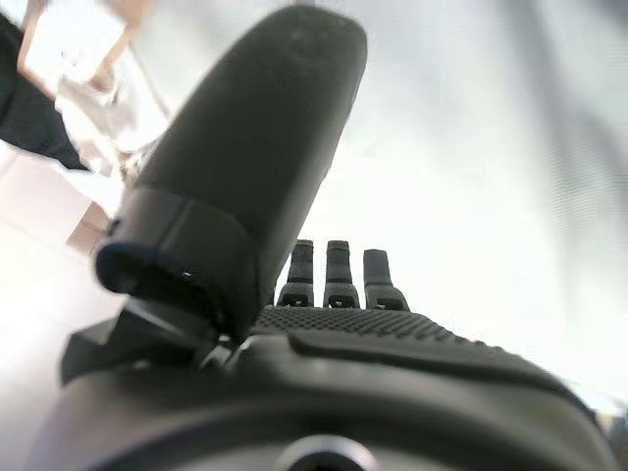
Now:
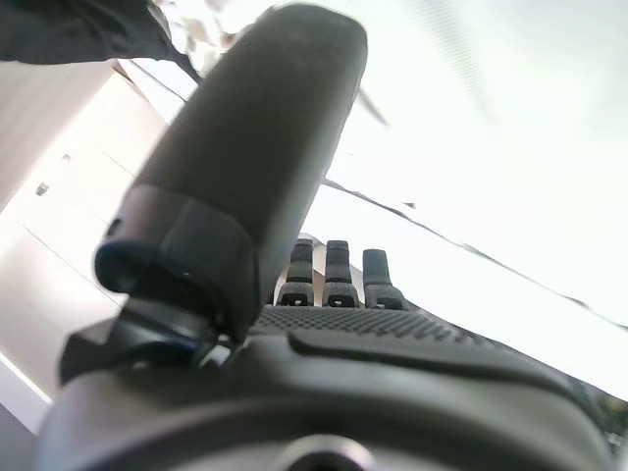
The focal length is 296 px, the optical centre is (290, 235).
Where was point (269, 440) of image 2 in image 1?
on the gripper
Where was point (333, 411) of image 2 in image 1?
on the gripper
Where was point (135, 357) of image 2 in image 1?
on the gripper
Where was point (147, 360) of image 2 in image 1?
on the gripper
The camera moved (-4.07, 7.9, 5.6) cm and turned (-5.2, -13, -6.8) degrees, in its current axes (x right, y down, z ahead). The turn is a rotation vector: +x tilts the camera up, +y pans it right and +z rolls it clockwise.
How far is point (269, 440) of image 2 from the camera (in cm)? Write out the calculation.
In image 1: it moves with the camera, so can't triangulate
Estimated depth ~ 4.8 cm
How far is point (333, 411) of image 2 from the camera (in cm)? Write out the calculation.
In image 1: it moves with the camera, so can't triangulate
Estimated depth ~ 4.9 cm
